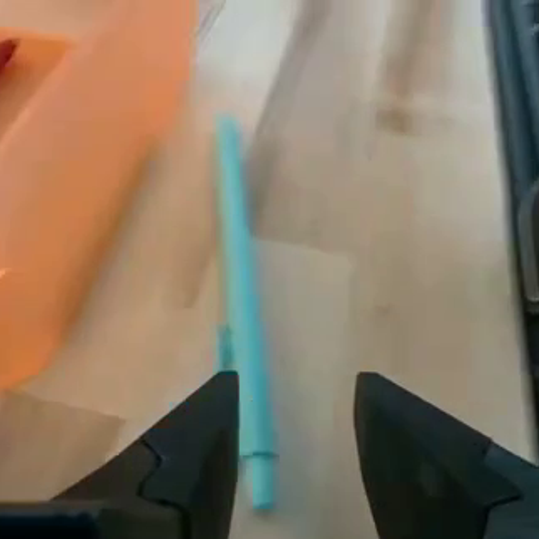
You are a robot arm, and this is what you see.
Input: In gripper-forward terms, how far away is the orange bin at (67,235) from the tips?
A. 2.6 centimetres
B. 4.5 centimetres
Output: B. 4.5 centimetres
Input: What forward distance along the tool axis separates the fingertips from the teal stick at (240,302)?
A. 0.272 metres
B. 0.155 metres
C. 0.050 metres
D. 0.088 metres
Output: C. 0.050 metres
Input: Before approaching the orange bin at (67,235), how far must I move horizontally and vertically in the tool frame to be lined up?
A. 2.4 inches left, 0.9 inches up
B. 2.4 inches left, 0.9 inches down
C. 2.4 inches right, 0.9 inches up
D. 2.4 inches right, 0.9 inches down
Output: A. 2.4 inches left, 0.9 inches up
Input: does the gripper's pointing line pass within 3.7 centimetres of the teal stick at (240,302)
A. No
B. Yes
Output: B. Yes
